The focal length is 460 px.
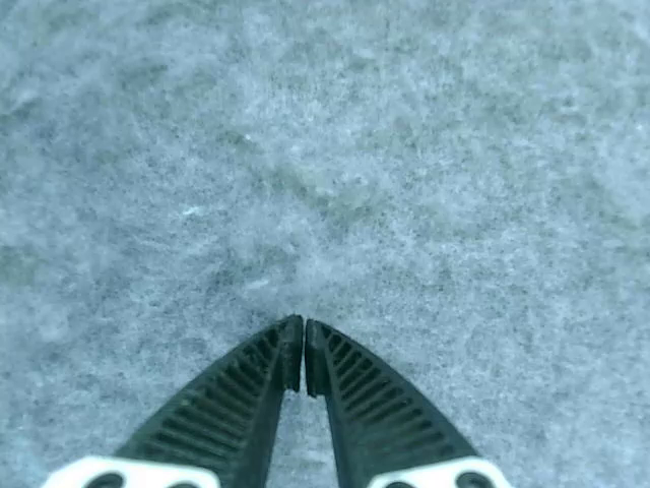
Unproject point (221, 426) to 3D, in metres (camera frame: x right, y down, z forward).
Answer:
(-0.022, 0.034, 0.086)

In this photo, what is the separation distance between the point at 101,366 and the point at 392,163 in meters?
0.106

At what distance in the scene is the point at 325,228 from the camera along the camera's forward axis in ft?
0.454

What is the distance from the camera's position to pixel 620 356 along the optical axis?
0.131 meters

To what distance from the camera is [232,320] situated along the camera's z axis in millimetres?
135

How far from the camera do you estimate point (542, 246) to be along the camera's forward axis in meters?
0.136

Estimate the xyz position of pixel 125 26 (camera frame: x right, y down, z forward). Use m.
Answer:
(-0.069, -0.071, 0.151)

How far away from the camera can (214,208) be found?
0.460ft

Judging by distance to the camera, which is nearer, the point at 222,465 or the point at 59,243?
the point at 222,465

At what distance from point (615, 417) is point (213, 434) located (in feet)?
0.364

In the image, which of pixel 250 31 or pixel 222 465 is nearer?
pixel 222 465

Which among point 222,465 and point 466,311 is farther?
point 466,311

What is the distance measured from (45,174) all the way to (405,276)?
11.6 centimetres

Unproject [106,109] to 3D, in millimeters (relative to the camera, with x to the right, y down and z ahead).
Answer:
(-73, -43, 146)

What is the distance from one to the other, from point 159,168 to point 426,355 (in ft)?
0.324

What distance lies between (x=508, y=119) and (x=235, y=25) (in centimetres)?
9.2

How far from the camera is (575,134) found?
141 millimetres

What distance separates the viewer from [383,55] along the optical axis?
0.146 metres

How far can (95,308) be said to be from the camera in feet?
0.449

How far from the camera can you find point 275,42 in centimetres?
14.8

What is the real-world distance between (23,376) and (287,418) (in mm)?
79
